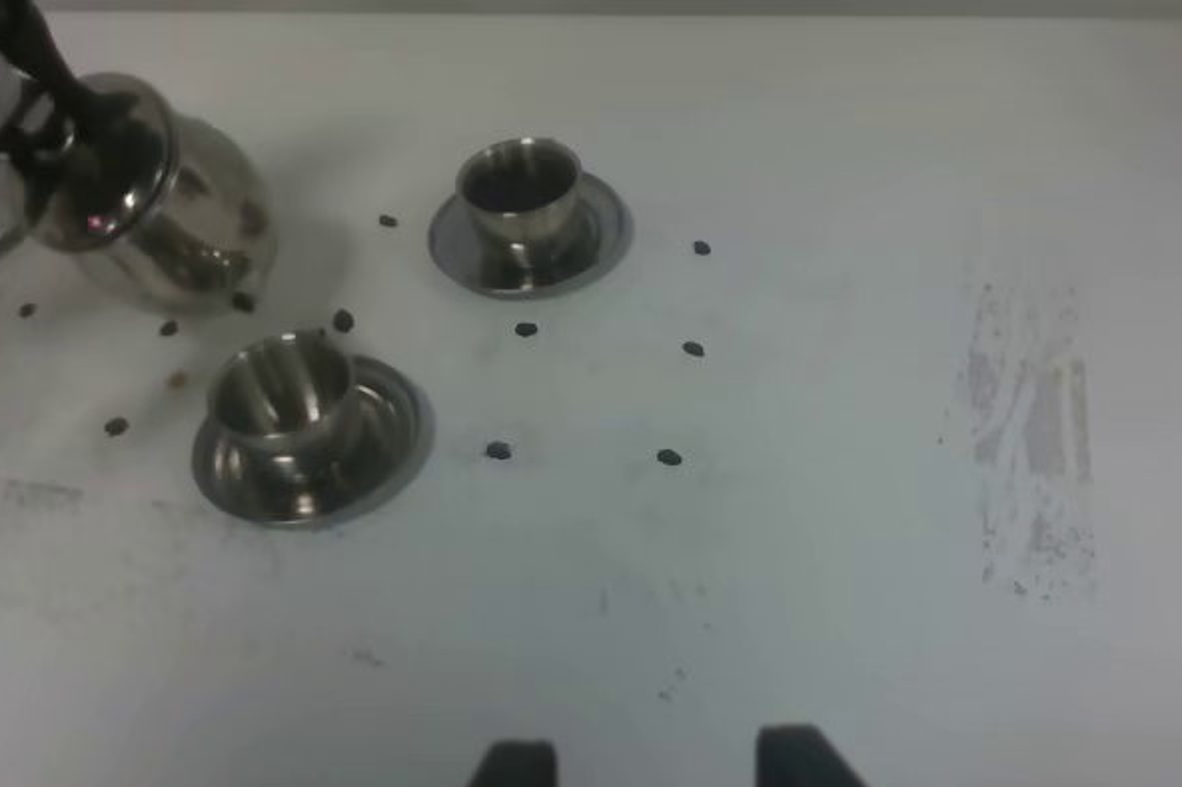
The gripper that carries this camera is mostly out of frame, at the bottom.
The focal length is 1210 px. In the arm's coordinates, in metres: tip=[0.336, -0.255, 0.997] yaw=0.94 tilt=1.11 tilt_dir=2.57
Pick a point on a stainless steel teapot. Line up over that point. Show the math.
Stainless steel teapot: pixel (150, 200)
Spot straight below the gripper: below the picture
Error right in the picture ≈ -0.173 m
Error up in the picture ≈ 0.307 m
Picture right, in the arm's axes = (cos(yaw), sin(yaw)) = (cos(0.94), sin(0.94)) = (0.590, 0.808)
Picture up, in the arm's axes = (-sin(yaw), cos(yaw)) = (-0.808, 0.590)
Move = error right × picture right + error up × picture up = -0.173 × (0.590, 0.808) + 0.307 × (-0.808, 0.590) = (-0.350, 0.041) m
Goal = tip + move = (0.336, -0.255) + (-0.350, 0.041) = (-0.014, -0.214) m
Distance to move = √((-0.350)² + 0.041²) = 0.352 m
Lined up to begin with (within 0.02 m)? 0.352 ≥ 0.02, so no
